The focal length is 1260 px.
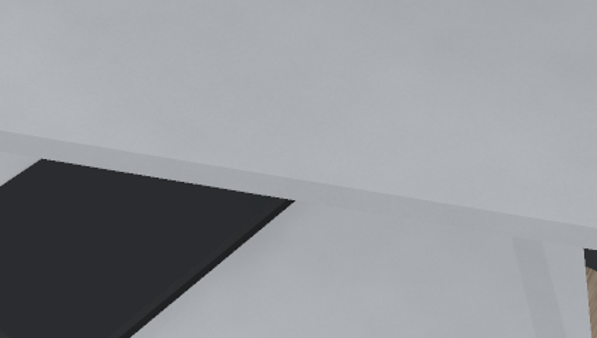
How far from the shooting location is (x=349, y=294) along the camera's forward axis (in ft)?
1.42

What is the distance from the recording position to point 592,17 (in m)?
0.33

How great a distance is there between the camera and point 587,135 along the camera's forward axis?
296 mm

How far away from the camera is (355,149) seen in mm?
282
